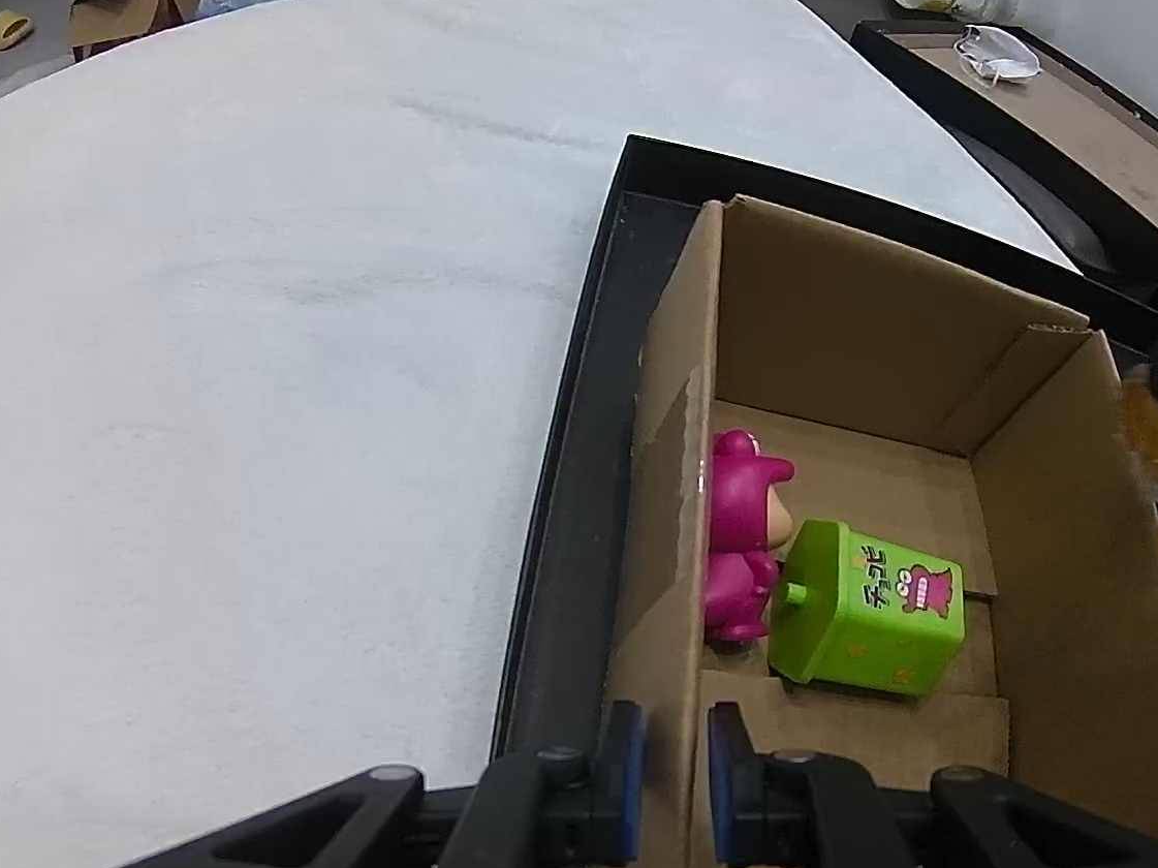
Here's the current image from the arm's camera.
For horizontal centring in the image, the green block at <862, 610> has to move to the left.
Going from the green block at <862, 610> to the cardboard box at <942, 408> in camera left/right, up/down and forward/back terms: 0.050 meters right, 0.070 meters up and 0.069 meters forward.
